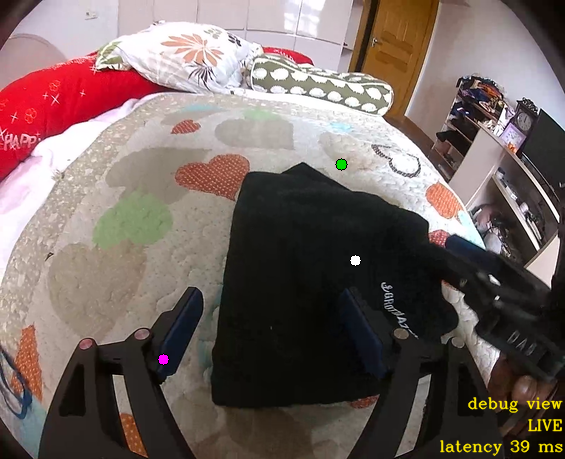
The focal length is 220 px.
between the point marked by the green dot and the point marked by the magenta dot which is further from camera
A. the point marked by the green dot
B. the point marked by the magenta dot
A
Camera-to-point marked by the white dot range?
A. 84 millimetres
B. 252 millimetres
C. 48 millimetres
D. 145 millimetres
D
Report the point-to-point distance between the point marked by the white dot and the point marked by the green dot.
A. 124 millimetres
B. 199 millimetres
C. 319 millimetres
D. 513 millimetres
B
